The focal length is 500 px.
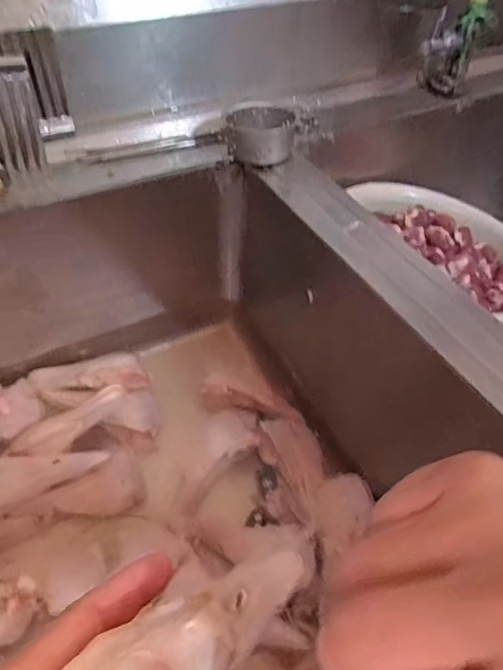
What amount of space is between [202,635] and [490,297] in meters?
0.502

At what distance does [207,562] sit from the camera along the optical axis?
1.455 feet

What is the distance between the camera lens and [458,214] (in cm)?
66.5

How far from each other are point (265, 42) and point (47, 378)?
0.442 meters

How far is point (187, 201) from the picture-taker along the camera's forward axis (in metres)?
0.547

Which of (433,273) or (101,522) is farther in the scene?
(101,522)

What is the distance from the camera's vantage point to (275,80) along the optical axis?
56.3 centimetres

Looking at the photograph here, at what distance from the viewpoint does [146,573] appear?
0.208m

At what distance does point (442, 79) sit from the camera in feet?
2.034

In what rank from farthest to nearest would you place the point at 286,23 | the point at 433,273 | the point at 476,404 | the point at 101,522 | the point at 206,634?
the point at 286,23 → the point at 101,522 → the point at 433,273 → the point at 476,404 → the point at 206,634

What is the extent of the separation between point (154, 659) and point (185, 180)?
459 millimetres

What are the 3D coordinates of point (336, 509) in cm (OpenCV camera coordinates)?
(7.9, 16.3, 46.8)

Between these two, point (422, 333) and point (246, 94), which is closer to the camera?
point (422, 333)

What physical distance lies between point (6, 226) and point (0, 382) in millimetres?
172

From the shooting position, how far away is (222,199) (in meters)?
0.542

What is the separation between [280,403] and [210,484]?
4.80 inches

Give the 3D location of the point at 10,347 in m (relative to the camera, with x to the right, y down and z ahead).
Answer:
(-0.270, 0.014, 0.561)

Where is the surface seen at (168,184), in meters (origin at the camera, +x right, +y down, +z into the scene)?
(-0.088, -0.161, 0.533)

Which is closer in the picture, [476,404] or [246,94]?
[476,404]

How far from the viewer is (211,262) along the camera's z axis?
23.57 inches

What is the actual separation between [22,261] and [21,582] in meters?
0.317

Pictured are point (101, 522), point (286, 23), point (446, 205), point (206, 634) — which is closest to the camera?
point (206, 634)

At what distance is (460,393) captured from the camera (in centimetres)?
33.6
